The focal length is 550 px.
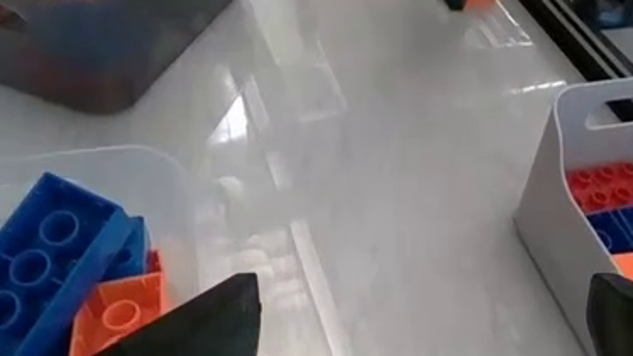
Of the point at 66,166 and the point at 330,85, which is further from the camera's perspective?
the point at 330,85

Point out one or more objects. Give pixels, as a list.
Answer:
- white plastic tray (571,160)

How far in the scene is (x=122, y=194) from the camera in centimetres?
31.4

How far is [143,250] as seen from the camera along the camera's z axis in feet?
0.750

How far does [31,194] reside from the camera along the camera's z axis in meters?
0.207

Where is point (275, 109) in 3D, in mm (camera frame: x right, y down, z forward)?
(-26, -45, 370)

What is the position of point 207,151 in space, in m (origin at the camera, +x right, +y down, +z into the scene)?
(-0.065, -0.015, 0.340)

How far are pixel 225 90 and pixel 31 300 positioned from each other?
0.701 ft

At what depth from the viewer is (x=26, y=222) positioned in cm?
20.5

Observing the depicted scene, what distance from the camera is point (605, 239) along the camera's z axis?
277mm

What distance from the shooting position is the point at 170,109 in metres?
0.364

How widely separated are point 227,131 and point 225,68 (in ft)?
0.209

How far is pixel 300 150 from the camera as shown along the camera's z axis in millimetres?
345

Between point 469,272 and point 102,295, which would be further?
point 469,272

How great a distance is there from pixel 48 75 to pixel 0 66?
38 mm

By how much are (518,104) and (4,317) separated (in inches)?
13.13

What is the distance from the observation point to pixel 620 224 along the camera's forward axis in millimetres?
282

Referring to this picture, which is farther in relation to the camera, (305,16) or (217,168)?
(305,16)
